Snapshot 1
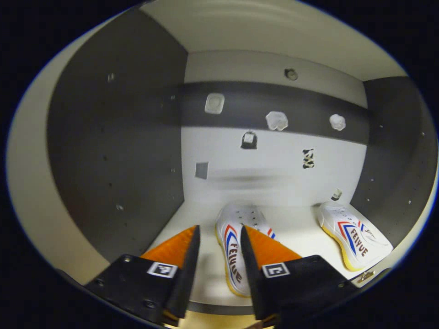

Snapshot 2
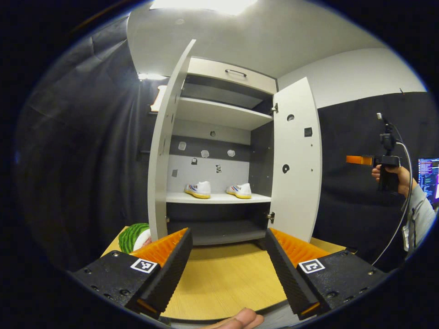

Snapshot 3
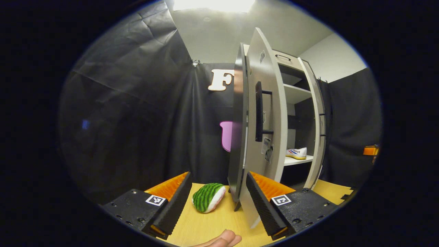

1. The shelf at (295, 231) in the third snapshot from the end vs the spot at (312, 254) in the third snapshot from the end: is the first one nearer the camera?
No
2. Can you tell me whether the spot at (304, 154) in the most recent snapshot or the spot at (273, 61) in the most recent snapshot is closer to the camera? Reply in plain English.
Going with the spot at (273, 61) in the most recent snapshot.
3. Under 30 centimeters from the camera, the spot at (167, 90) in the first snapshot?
Yes
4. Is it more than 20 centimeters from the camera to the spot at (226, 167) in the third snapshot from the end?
Yes
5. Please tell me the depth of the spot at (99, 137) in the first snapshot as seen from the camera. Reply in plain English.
I'd estimate 9.6 centimeters.
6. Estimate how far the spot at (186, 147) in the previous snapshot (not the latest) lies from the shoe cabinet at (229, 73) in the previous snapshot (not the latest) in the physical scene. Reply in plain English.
roughly 49.6 centimeters
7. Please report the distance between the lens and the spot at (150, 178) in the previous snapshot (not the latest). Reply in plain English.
About 23.7 centimeters.
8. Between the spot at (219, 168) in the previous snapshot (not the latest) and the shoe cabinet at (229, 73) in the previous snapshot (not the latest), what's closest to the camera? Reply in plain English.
The shoe cabinet at (229, 73) in the previous snapshot (not the latest) is closer.
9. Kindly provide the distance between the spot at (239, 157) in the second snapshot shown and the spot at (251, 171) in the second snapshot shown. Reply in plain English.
Approximately 12.5 centimeters.
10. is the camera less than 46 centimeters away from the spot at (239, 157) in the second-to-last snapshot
No
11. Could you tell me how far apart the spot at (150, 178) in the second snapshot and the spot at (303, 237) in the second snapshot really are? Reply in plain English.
My estimate is 49.0 centimeters.
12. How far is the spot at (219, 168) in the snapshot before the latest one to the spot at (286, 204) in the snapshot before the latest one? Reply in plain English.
Estimated: 43.6 centimeters.
